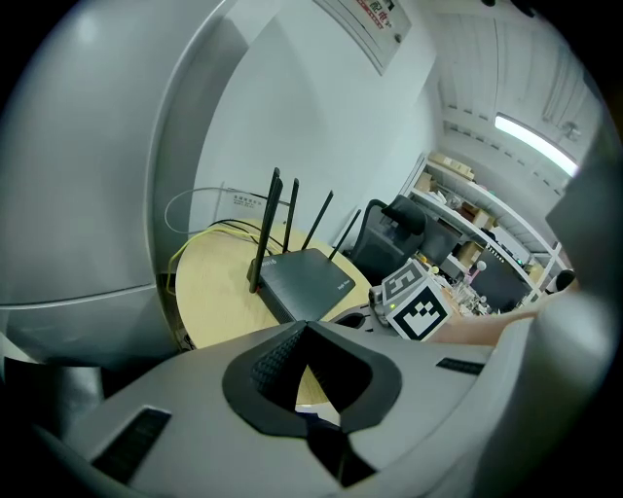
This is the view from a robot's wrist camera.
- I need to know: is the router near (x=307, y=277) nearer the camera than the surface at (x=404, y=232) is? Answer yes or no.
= yes
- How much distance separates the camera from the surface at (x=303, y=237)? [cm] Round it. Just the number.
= 62
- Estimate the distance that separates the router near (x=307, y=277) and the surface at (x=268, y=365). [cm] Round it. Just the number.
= 27
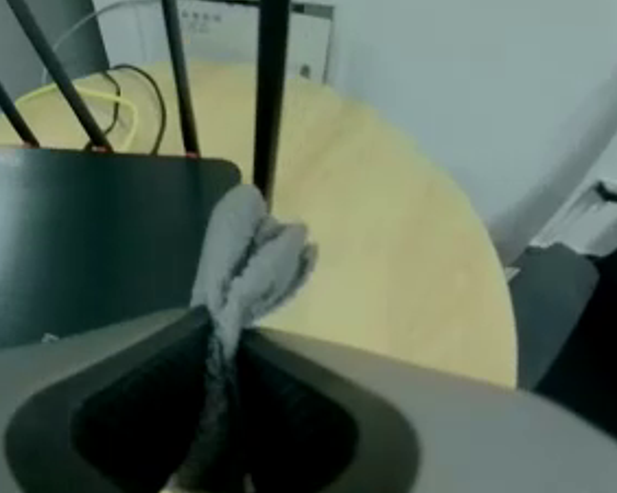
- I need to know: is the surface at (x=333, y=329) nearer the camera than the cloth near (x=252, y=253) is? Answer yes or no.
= no
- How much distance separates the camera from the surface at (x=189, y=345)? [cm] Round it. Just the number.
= 10
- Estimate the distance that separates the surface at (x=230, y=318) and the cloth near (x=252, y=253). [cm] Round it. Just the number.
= 2
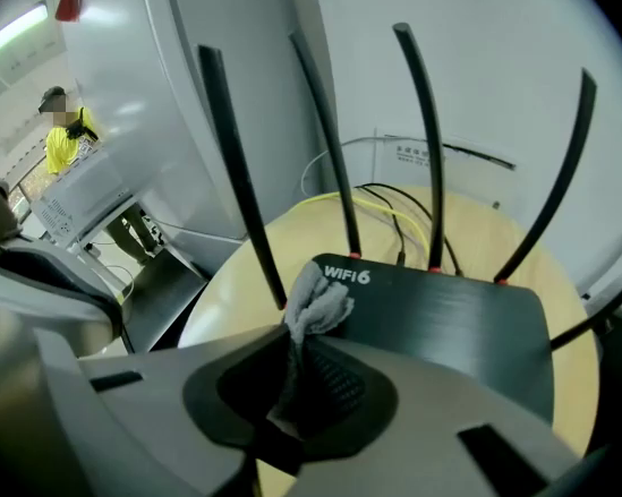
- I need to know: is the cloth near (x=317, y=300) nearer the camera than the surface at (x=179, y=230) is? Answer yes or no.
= yes
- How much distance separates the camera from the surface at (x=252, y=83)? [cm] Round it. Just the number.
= 24
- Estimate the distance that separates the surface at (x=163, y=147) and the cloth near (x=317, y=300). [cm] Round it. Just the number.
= 33
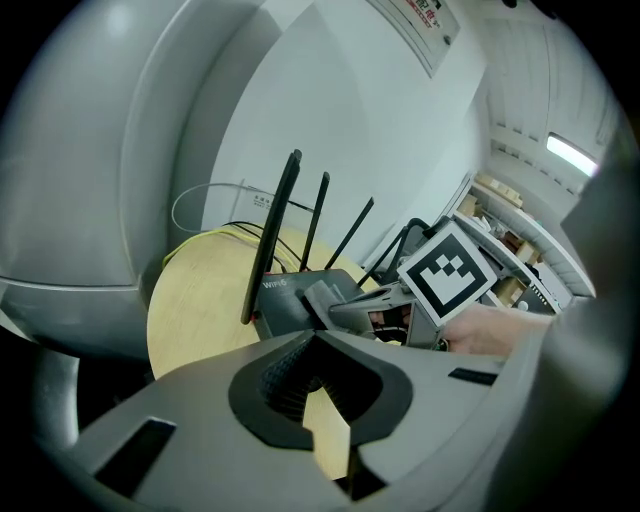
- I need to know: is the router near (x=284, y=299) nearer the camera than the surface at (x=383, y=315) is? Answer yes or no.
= no
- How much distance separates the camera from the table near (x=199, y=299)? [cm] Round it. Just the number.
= 18
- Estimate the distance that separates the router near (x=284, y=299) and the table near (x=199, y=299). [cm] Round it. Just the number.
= 13
